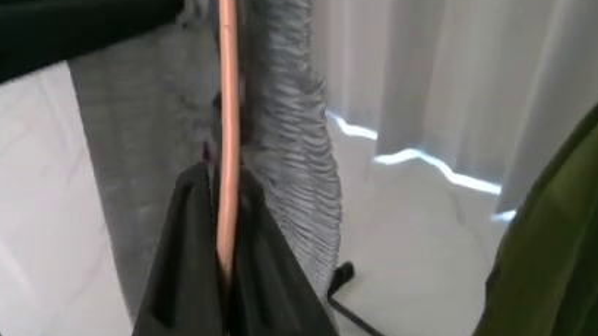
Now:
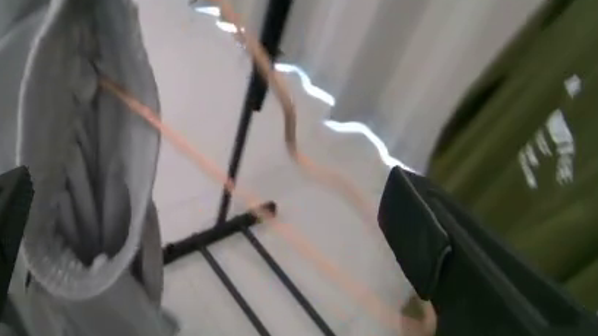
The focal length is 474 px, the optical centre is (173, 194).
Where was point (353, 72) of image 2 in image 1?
[385, 105]
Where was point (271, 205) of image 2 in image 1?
[347, 267]
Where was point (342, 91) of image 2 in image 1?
[380, 126]
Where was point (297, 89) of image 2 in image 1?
[334, 135]
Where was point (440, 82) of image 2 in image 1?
[480, 92]
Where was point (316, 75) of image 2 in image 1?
[348, 115]
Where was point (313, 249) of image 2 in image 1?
[406, 300]
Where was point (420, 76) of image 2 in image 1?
[456, 91]
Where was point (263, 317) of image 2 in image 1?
out of view
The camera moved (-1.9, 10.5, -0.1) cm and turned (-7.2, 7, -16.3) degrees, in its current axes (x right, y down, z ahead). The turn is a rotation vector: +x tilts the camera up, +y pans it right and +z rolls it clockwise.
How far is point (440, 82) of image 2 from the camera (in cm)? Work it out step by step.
In image 1: (480, 92)
Lens distortion: small
Corrected for the turn = (480, 92) rotated by (7.2, -7, 16.3) degrees = (433, 118)
Disparity in y = 118 - 82 = 36 px
Pixels from centre = 118 - 194 = -76 px
Depth = (focal length * move down - pixels from centre * move ahead) / disparity = (474 * 10.5 - (-76) * (-0.1)) / 36 = (4977 - 7.6) / 36 = 4969.4 / 36 = 138.0 cm
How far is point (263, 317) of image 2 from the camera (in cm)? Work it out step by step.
In image 1: out of view, so can't triangulate
Depth ≈ 118.8 cm
